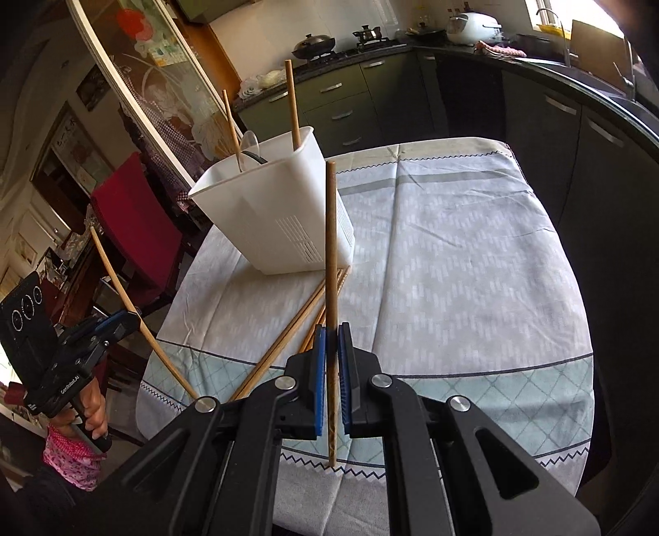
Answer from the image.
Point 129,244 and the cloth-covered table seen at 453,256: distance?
1128mm
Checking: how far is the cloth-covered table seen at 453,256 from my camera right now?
257mm
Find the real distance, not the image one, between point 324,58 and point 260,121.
682mm
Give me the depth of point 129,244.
822mm
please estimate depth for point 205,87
1097mm
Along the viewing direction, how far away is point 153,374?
320mm
